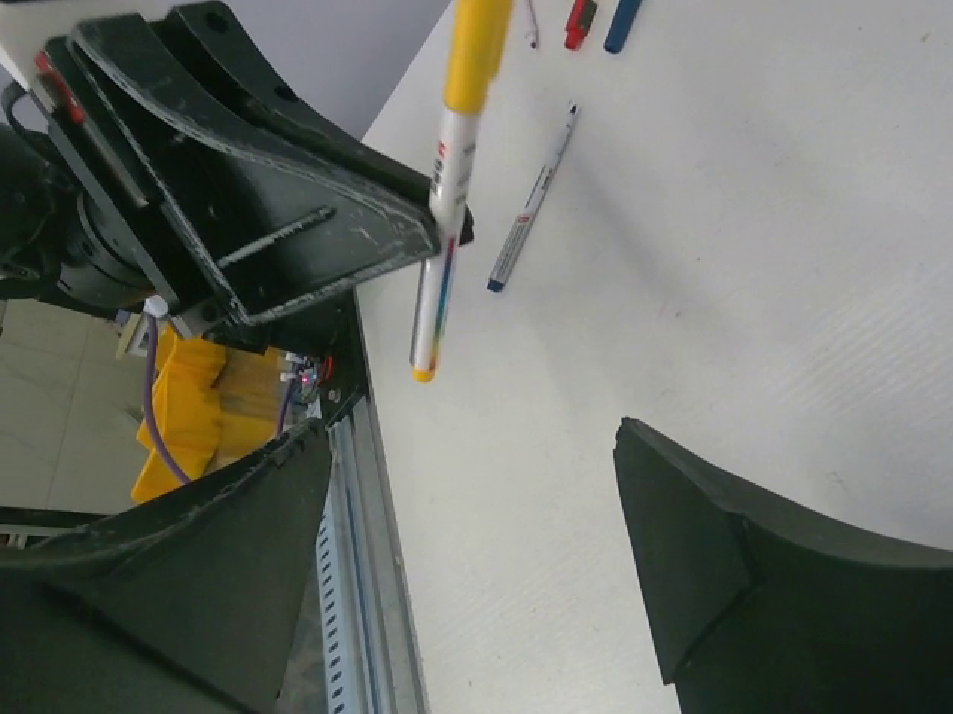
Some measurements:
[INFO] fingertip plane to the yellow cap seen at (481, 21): 0.053 m
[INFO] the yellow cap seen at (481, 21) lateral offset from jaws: right: 0.002 m
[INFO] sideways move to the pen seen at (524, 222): right: 0.032 m
